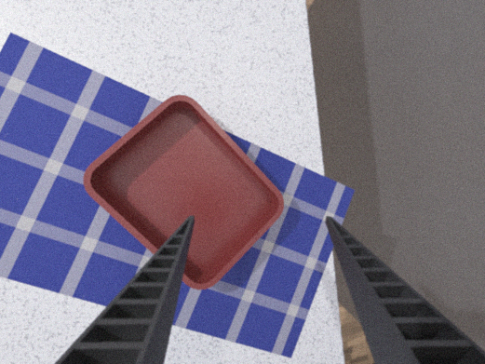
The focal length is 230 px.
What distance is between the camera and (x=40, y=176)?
232 mm

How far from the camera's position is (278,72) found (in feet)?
0.876

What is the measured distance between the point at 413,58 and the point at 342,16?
0.326 m

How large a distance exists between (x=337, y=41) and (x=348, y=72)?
128 millimetres

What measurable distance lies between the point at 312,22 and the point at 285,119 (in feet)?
2.807

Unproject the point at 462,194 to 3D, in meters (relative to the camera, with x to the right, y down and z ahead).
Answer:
(0.437, 0.022, 0.456)

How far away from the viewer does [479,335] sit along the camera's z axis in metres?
0.473

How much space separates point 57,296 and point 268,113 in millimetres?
287

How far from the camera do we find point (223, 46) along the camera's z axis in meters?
0.254

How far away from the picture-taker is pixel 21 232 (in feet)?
0.764

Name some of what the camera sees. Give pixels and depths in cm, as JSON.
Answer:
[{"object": "tray", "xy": [184, 183], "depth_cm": 25.3}]

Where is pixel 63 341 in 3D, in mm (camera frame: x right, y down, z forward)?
(-175, 155, 246)

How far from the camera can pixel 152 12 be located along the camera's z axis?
23.9 cm

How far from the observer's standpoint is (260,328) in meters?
0.281

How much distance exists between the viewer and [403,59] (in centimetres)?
52.9
